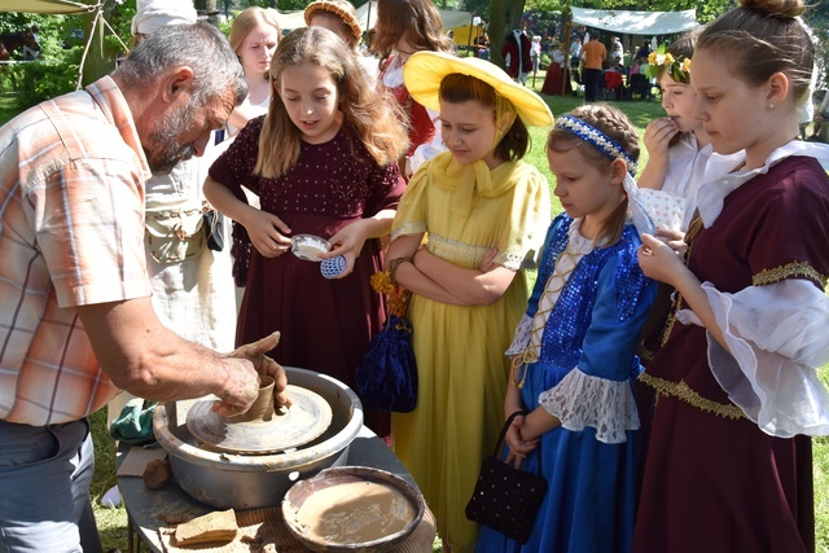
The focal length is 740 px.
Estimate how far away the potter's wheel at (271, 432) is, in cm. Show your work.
Opposite edges: (190, 433), (332, 410)
Actual size ≈ 37.3 cm
Size in the image = √((332 − 190)² + (433 − 410)²) = 144 px
Distance from the camera = focal length × actual size / size in the image = 740 × 37.3 / 144 = 191.7 cm
